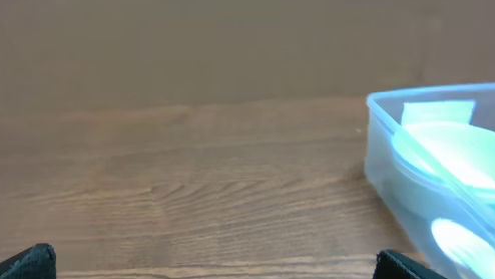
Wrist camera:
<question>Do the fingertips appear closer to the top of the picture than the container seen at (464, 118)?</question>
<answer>no</answer>
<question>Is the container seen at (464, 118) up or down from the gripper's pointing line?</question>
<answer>down</answer>
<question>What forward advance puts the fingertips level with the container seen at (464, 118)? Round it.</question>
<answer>approximately 28 centimeters</answer>
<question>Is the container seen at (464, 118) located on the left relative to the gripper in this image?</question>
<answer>no</answer>
